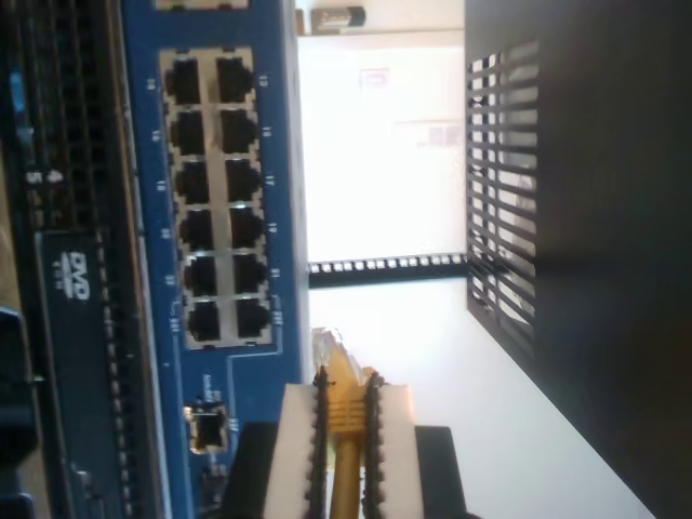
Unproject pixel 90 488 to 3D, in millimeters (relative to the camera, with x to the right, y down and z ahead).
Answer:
(-78, 69, 197)

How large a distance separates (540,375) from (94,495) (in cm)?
32.4

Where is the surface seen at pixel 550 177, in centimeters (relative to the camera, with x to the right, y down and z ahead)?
(12.0, -4.8, 40.4)

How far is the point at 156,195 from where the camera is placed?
191 millimetres

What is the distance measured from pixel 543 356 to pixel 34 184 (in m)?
0.347

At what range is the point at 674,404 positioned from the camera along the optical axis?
0.290 m

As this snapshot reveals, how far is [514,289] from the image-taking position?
0.492m

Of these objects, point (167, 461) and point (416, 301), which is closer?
point (167, 461)

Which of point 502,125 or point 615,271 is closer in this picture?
point 615,271

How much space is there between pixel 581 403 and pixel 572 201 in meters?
0.117

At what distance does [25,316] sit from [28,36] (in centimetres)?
7.5

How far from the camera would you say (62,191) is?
17.9 centimetres

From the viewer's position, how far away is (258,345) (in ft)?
0.666

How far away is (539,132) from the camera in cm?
41.9

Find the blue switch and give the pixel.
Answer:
[223,195]

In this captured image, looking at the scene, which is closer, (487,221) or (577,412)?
(577,412)

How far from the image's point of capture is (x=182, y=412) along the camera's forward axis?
204mm

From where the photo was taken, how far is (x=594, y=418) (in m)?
0.367
